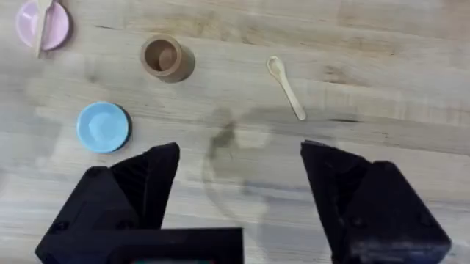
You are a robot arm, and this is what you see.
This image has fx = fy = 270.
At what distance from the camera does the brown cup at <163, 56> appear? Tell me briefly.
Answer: Measured from the camera, the brown cup at <163, 56> is 40.9 cm away.
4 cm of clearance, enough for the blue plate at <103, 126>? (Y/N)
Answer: N.
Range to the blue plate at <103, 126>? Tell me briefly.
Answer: The estimated depth of the blue plate at <103, 126> from the camera is 41.8 cm.
